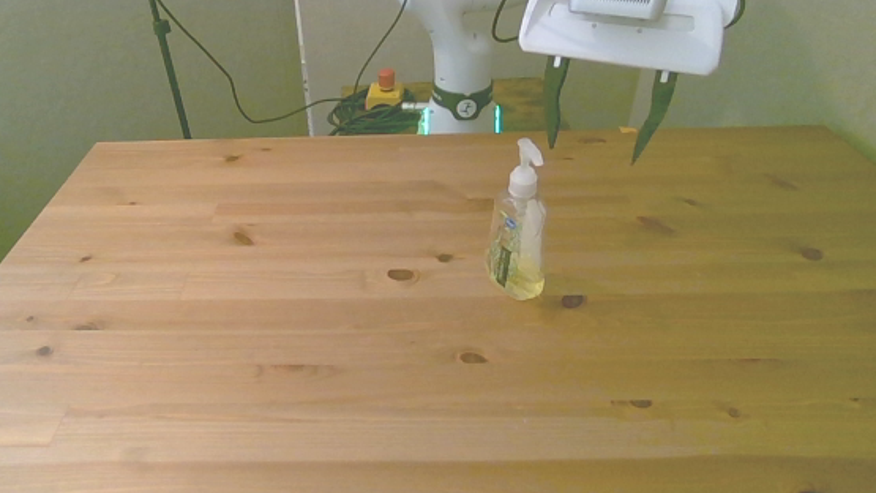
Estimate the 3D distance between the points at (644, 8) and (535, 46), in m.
0.11
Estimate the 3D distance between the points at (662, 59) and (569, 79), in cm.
9.6
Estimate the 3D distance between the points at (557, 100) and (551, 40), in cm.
6.4
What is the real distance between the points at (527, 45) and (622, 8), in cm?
10.0
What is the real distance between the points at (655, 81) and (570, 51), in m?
0.09
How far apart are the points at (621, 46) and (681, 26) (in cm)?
5.6
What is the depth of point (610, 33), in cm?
63.3
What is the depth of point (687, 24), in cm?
60.1
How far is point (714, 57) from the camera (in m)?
0.59
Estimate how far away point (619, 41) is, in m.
0.63
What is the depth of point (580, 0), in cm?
64.4
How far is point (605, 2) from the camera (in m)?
0.63
